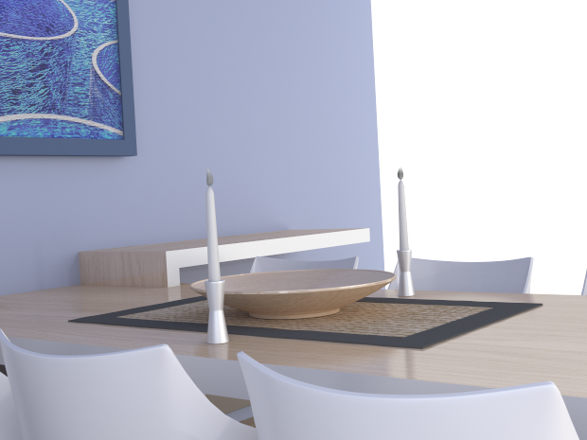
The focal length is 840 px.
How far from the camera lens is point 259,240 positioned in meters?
3.22

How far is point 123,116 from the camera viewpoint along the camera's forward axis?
319cm

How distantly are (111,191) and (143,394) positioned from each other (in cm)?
206

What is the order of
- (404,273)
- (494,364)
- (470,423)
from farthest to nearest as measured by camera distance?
1. (404,273)
2. (494,364)
3. (470,423)

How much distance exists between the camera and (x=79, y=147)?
119 inches

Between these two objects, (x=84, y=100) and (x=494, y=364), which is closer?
(x=494, y=364)

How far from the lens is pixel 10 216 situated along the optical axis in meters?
2.86

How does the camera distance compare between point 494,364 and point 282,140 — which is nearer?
point 494,364

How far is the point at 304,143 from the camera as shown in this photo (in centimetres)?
425

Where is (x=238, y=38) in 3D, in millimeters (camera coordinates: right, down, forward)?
(-256, -837, 3853)

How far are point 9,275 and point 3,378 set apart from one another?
49.8 inches

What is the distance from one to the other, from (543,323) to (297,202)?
8.32 feet

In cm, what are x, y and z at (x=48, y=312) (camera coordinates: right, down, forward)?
(-67, 26, 228)

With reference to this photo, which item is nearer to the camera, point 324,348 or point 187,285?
point 324,348

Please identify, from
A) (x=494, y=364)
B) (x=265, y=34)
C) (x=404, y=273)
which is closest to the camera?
(x=494, y=364)

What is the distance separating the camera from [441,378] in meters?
1.26

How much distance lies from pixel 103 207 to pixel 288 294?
5.22ft

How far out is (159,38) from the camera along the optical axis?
11.3 ft

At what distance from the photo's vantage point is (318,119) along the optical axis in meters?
4.35

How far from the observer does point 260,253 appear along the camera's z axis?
3.22 meters

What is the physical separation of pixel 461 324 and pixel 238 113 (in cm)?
230

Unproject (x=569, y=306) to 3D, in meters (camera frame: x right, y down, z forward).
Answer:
(0.63, 0.20, 1.94)

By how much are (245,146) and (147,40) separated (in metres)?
0.73
